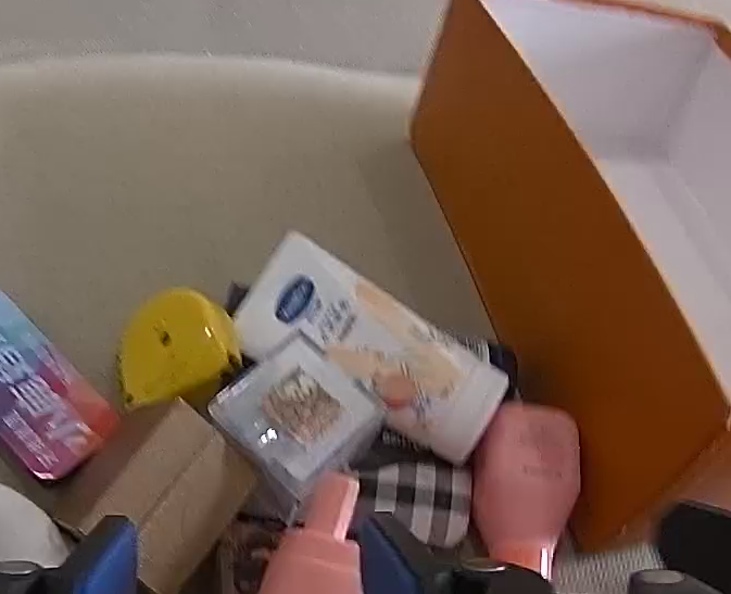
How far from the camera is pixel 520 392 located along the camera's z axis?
0.40m

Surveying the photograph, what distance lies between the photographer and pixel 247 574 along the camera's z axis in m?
0.29

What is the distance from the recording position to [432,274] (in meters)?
0.44

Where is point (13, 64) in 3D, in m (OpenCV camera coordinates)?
(-0.237, -0.163, 0.504)

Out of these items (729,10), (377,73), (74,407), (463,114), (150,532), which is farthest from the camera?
(729,10)

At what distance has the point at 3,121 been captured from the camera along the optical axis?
45.1 centimetres

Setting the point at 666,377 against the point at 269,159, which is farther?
the point at 269,159

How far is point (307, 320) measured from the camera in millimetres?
343

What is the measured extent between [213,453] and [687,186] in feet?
1.38

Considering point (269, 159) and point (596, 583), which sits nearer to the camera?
point (596, 583)

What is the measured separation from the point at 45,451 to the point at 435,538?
0.17 m

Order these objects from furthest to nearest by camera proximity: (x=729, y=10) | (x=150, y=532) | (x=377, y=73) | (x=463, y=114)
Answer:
(x=729, y=10)
(x=377, y=73)
(x=463, y=114)
(x=150, y=532)

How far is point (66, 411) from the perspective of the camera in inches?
12.62

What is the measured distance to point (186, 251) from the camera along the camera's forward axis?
1.349 ft

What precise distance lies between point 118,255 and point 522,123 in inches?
8.38

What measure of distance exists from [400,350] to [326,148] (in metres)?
0.20

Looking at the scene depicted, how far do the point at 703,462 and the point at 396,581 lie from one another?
0.21 meters

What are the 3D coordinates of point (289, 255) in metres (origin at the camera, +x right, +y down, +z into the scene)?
(-0.033, -0.018, 0.356)

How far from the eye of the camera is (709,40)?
0.51 meters

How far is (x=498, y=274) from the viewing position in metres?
0.42

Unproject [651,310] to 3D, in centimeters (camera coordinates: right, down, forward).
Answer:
(11.2, 0.4, 30.5)

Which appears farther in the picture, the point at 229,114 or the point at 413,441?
the point at 229,114

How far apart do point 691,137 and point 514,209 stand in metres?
0.23
